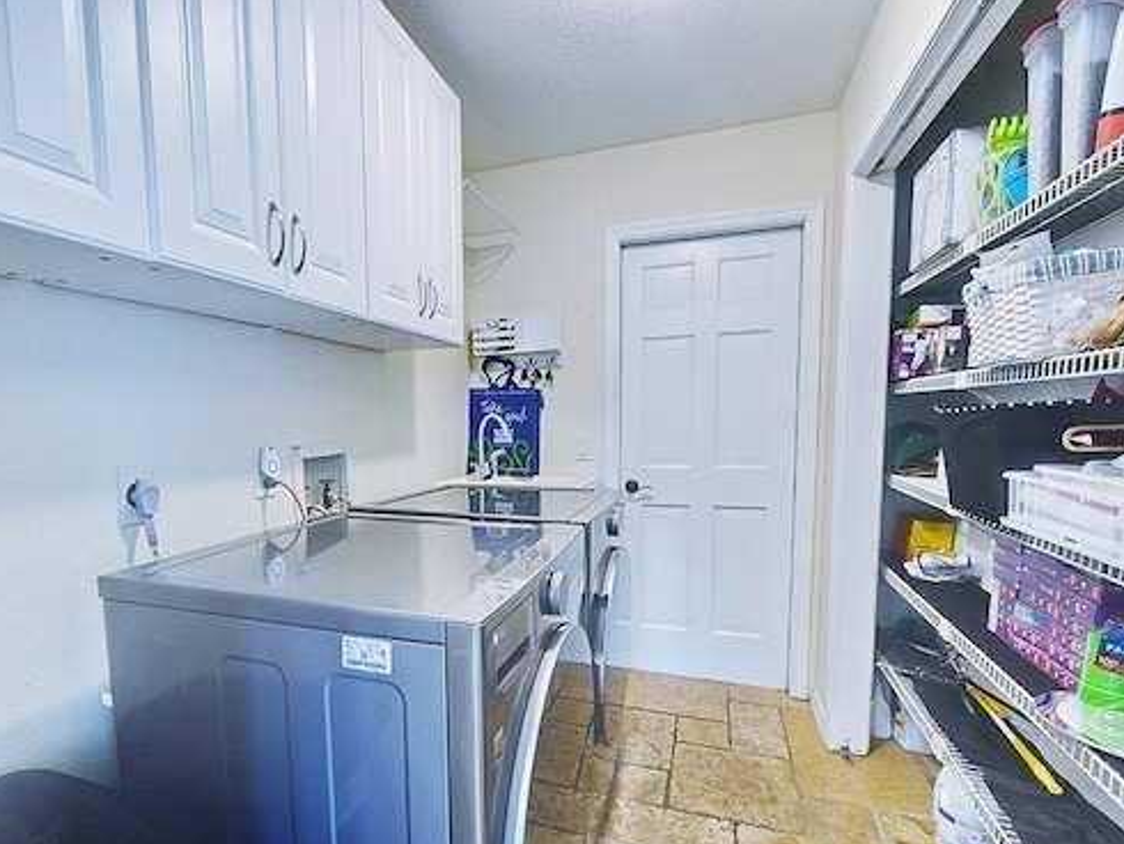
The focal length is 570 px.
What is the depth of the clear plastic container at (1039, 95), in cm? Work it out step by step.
Edge pixels: (1042, 23), (1041, 190)
True span ≈ 32.9 cm
Span in the image = √((1042 − 1041)² + (190 − 23)²) = 167 px
Distance = focal length × true span / span in the image = 570 × 32.9 / 167 = 112.3 cm
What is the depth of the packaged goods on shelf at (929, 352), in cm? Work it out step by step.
Edge pixels: (892, 352), (965, 352)
True span ≈ 22.4 cm
Span in the image = 965 − 892 = 73 px
Distance = focal length × true span / span in the image = 570 × 22.4 / 73 = 174.9 cm
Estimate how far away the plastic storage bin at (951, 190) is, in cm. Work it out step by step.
Edge pixels: (982, 127), (912, 271)
True span ≈ 42.6 cm
Span in the image = √((982 − 912)² + (271 − 127)²) = 160 px
Distance = focal length × true span / span in the image = 570 × 42.6 / 160 = 151.8 cm
